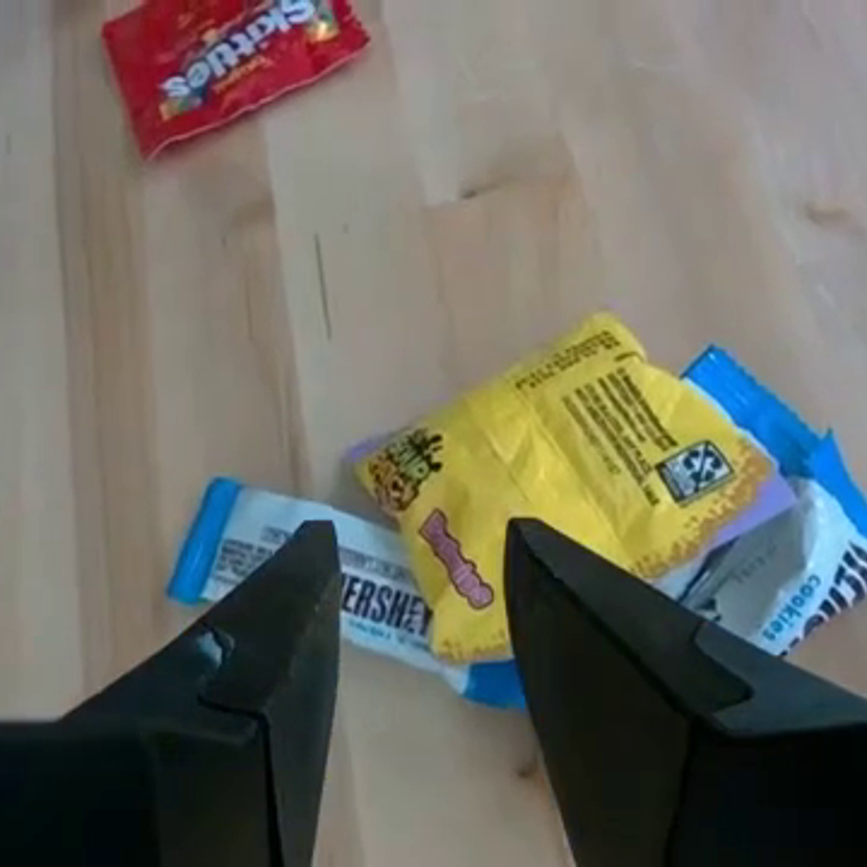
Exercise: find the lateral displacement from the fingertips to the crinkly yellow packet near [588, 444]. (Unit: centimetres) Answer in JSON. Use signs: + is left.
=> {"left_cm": -3.5}
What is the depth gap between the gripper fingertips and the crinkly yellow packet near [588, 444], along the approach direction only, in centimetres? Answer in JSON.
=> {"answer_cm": 5.7}
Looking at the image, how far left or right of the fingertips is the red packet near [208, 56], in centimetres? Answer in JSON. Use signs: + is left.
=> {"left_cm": 6.5}
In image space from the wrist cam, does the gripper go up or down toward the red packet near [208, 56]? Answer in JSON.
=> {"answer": "up"}
